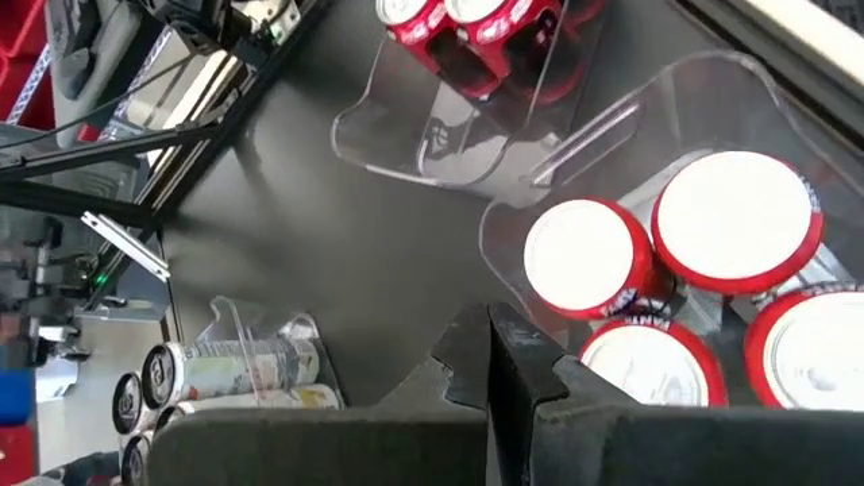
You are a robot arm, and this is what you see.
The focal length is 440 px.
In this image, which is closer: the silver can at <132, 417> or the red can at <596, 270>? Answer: The red can
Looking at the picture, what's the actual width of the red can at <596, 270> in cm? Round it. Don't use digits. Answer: Six centimetres
